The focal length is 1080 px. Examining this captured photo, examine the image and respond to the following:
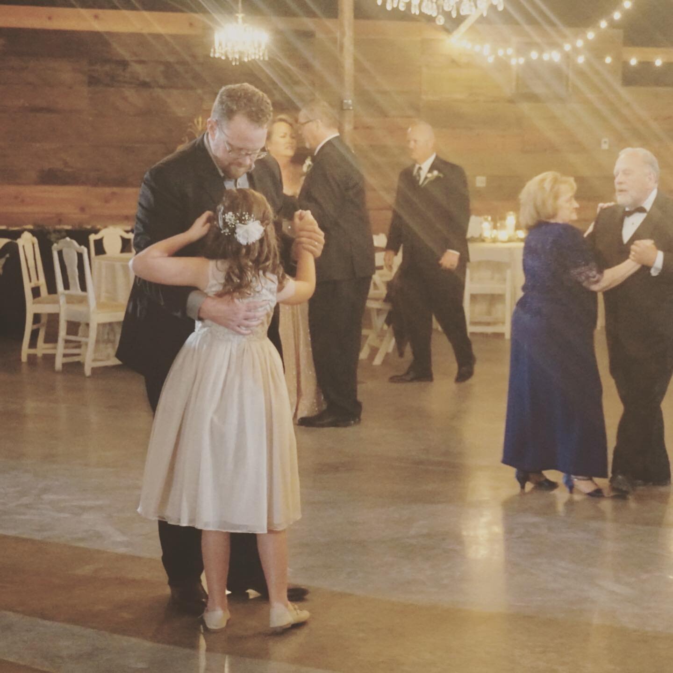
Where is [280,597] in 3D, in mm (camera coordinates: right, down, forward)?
(-155, 720, 2977)

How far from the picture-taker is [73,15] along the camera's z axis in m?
10.8

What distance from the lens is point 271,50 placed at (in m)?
11.3

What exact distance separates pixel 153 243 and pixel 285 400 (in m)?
0.56

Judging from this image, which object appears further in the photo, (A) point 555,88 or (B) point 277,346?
(A) point 555,88

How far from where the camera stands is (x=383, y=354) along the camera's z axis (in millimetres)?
8109

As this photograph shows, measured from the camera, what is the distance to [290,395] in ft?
19.2

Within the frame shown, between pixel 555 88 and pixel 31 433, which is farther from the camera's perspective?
pixel 555 88

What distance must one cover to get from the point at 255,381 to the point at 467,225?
15.4ft

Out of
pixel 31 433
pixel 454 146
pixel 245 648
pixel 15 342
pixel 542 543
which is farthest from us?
pixel 454 146

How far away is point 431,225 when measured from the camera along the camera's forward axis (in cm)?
722

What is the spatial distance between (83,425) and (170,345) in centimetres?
290

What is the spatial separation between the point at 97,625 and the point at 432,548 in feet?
4.02

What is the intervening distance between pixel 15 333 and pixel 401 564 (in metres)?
6.64

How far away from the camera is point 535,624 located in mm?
3080

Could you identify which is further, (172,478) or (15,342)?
(15,342)

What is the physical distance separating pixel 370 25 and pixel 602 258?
25.2 ft

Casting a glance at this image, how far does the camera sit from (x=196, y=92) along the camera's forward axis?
1116 cm

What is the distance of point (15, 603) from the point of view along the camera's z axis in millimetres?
3264

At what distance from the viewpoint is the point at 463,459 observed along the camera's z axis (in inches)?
201

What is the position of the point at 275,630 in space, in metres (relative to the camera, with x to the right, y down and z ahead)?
(-0.17, 0.82, 2.99)

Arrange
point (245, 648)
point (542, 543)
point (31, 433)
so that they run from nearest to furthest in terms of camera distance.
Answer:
point (245, 648), point (542, 543), point (31, 433)

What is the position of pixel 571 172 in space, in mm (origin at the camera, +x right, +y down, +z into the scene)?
(2619, -1827, 12055)
